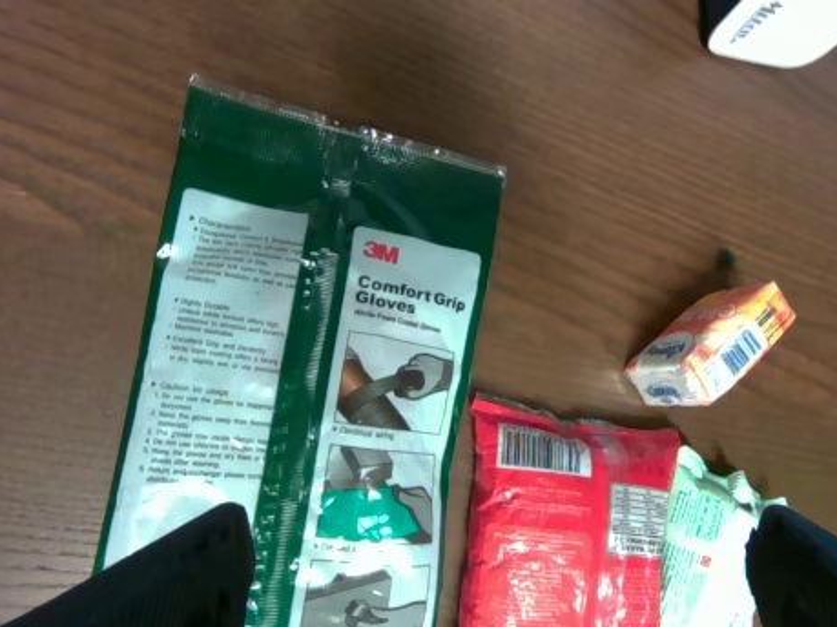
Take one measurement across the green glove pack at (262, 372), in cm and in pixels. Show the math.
True size ~ 13.4 cm
Opposite edges: (141, 349), (461, 411)
Apparent size = sqrt((461 - 141)**2 + (411 - 349)**2) = 326 px
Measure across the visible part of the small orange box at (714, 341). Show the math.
True size ~ 8.6 cm
Opposite edges: (648, 403), (776, 286)
Apparent size = sqrt((776 - 648)**2 + (403 - 286)**2) = 173 px
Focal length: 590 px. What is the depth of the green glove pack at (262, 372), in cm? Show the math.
Distance = focal length * true size / apparent size = 590 * 13.4 / 326 = 24.3 cm
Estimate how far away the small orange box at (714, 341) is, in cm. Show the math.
Distance = focal length * true size / apparent size = 590 * 8.6 / 173 = 29.3 cm
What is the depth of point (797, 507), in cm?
35.7
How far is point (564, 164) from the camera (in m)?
0.32
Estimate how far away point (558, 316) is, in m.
0.31
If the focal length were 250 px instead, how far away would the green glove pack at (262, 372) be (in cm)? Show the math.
Distance = focal length * true size / apparent size = 250 * 13.4 / 326 = 10.3 cm
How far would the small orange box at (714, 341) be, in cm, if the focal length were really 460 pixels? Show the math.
Distance = focal length * true size / apparent size = 460 * 8.6 / 173 = 22.9 cm
